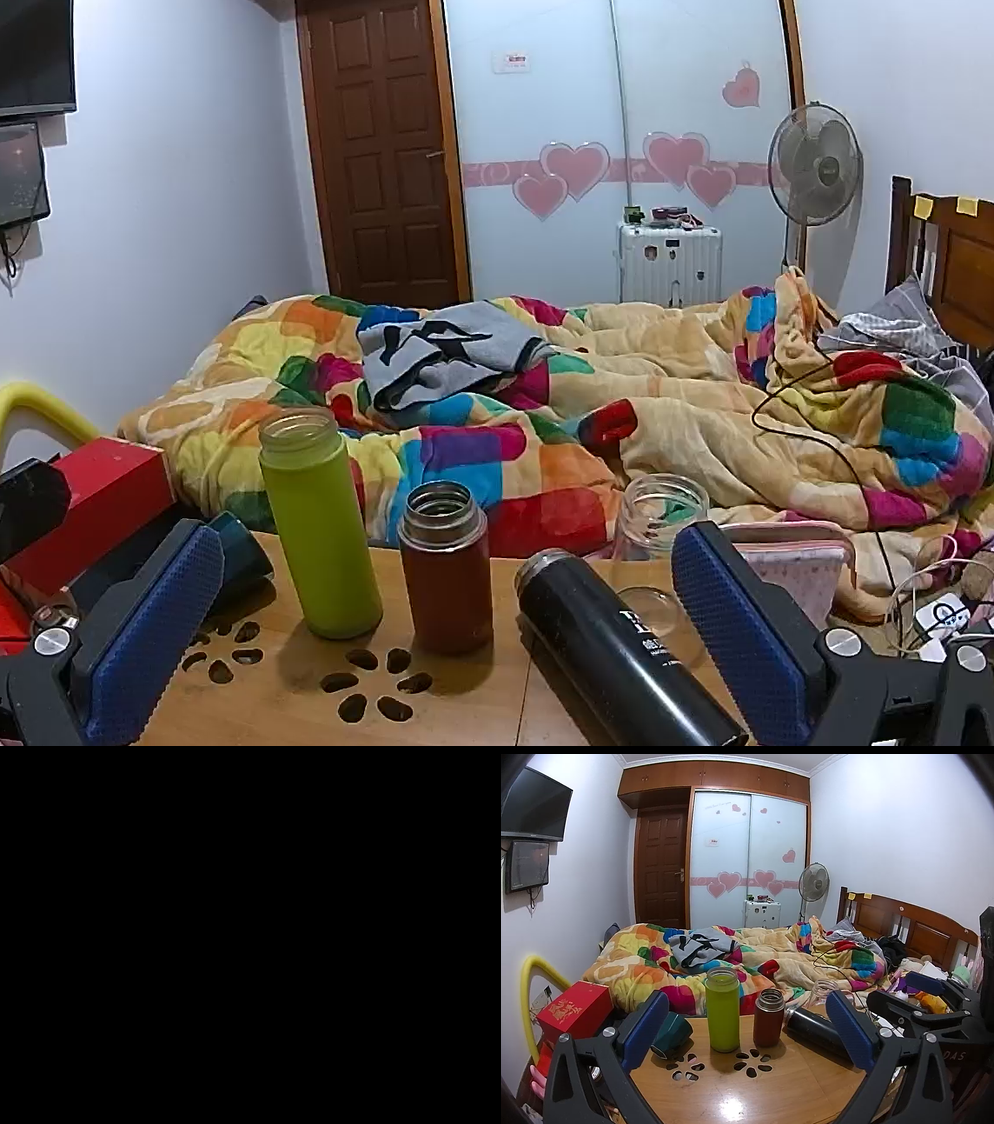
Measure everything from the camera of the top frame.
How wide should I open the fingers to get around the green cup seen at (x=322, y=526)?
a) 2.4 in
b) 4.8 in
a
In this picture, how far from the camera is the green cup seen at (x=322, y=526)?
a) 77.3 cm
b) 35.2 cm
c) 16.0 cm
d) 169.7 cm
b
